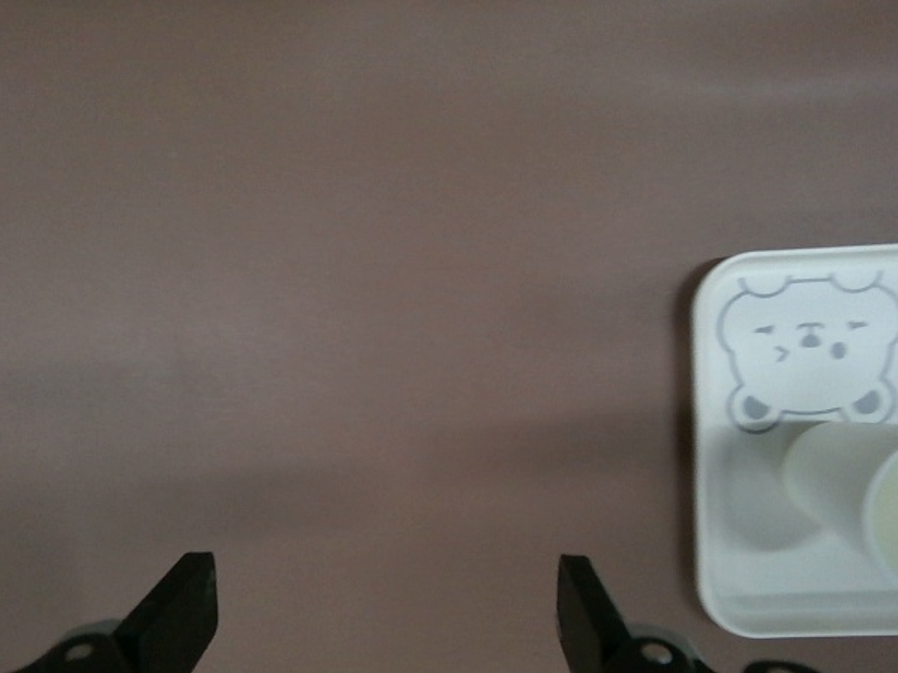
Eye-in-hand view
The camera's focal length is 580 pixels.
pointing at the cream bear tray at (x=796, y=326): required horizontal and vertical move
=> right by 223 millimeters and up by 71 millimeters
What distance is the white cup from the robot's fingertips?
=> approximately 248 millimeters
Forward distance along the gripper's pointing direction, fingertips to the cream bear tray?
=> approximately 172 millimeters
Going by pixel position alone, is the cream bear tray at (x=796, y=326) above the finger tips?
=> yes
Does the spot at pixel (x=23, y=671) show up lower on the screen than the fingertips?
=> yes
